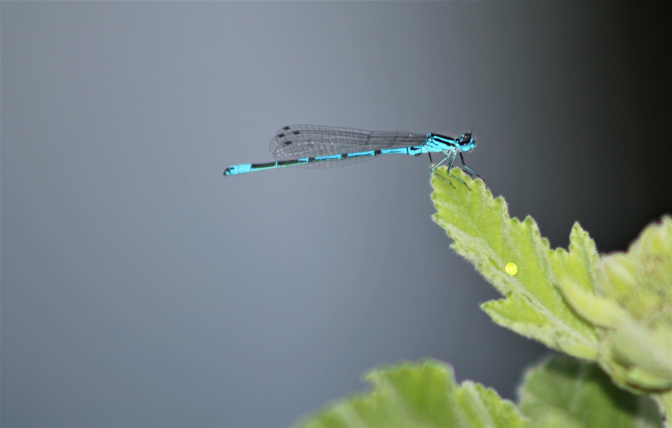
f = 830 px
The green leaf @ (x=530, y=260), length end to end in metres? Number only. 0.031
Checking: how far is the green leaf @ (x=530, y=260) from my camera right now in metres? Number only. 0.109
